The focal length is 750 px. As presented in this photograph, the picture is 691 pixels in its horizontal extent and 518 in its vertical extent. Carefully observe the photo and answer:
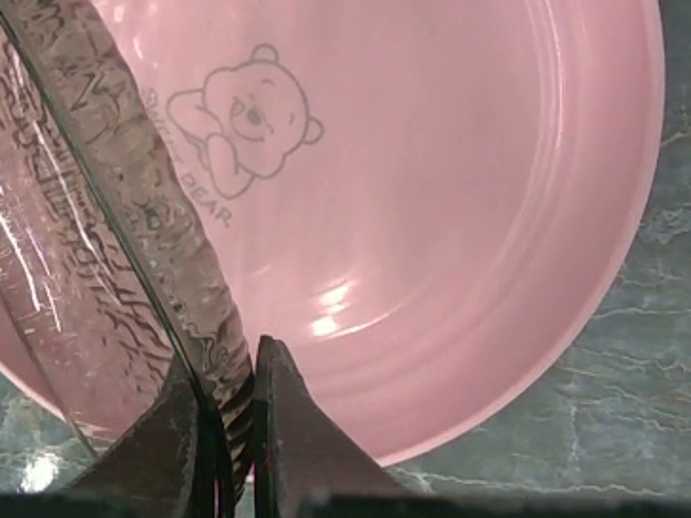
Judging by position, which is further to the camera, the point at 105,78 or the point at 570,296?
the point at 570,296

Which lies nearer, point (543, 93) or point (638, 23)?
point (638, 23)

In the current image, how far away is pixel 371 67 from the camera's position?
19.4 cm

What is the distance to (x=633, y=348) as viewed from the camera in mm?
220

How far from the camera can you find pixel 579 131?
188mm

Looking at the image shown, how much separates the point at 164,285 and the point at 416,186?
11.2cm

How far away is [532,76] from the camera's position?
0.191 metres

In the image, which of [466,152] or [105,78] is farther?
[466,152]

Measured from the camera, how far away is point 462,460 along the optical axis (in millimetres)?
235

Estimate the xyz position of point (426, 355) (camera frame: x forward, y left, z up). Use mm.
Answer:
(213, -22, -27)

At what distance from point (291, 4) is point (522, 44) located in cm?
5.9

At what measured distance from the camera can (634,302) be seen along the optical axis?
0.709 ft

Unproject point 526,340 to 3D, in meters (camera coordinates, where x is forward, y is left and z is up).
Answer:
(0.198, -0.046, -0.021)

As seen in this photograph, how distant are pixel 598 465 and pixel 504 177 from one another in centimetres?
9.5

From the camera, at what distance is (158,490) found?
0.076 metres

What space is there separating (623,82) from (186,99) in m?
0.109

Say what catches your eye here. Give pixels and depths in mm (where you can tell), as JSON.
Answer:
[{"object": "pink plate", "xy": [443, 86], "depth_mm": 194}, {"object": "clear glass plate", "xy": [33, 160]}]

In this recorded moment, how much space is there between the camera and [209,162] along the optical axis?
20.6 cm
